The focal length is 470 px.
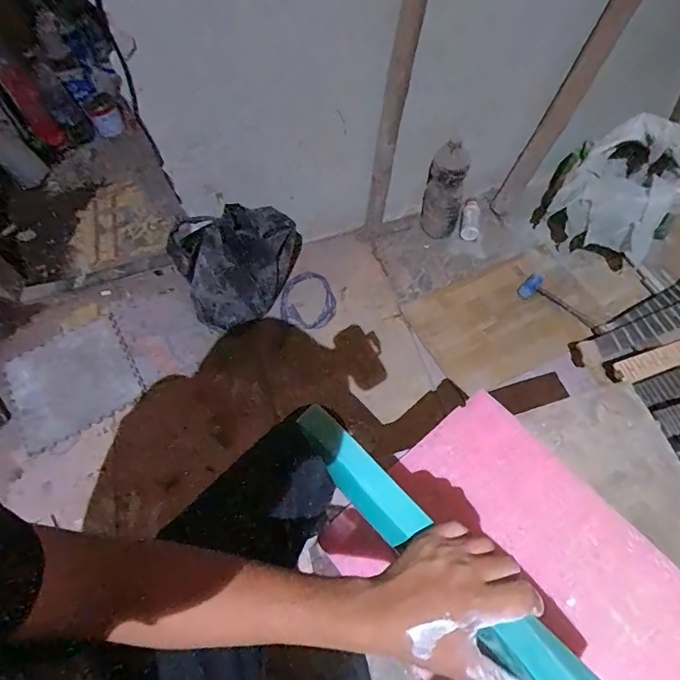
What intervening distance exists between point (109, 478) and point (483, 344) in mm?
969

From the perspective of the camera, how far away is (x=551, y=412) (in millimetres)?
713

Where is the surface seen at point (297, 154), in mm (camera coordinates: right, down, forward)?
(-102, -445, 1126)

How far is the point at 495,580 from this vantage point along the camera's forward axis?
377 millimetres

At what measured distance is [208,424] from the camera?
114.2 cm

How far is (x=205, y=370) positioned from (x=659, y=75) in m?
1.400

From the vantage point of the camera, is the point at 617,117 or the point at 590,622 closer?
the point at 590,622

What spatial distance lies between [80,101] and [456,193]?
1296mm

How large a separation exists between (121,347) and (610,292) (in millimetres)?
1321

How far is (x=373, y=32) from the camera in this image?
939 millimetres

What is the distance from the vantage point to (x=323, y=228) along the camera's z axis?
1.357 meters

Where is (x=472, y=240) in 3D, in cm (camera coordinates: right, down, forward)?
(38.4, -28.9, 136.0)

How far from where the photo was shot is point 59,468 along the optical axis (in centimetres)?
111.6

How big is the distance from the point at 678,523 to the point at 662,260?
0.920 metres

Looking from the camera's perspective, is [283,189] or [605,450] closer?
[605,450]

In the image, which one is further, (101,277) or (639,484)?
(101,277)

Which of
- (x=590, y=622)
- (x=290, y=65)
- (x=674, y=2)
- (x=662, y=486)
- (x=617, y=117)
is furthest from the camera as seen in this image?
(x=617, y=117)

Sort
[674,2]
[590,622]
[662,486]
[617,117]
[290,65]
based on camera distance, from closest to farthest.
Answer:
1. [590,622]
2. [662,486]
3. [290,65]
4. [674,2]
5. [617,117]

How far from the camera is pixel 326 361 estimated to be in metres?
1.226

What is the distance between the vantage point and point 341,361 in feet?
4.006

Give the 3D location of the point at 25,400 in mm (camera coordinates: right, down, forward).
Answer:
(-794, 154, 1189)

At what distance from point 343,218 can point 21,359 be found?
948 mm
